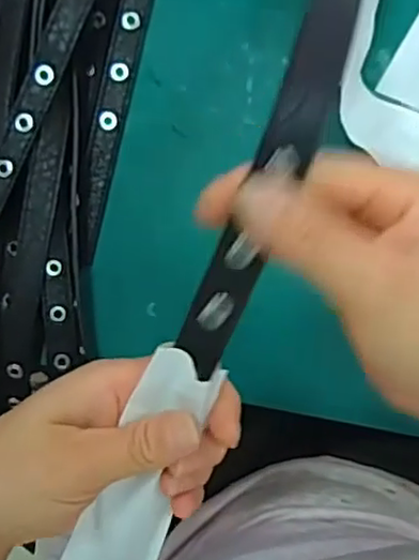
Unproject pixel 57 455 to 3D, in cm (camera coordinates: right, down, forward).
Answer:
(-6.0, 6.9, 26.6)

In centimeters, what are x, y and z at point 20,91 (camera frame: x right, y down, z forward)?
(-11.1, -10.8, 43.2)

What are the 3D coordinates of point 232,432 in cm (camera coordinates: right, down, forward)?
(0.9, 6.3, 27.7)

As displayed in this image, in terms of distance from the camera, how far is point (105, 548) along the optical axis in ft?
1.01

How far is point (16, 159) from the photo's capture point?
431 millimetres

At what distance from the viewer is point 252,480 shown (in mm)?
486

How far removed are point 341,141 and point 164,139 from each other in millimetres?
111

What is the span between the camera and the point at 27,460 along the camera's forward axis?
26.8 cm

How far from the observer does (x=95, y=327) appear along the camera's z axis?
0.44 m

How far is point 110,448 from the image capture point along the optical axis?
26.4 centimetres

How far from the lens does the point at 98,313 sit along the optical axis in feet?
1.46

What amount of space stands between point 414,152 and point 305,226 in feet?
0.65

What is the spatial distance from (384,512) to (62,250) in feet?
0.90

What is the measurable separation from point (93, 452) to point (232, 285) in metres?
0.08

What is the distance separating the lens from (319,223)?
0.775 feet

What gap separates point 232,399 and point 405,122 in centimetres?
22.4

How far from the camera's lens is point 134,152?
44.8 centimetres
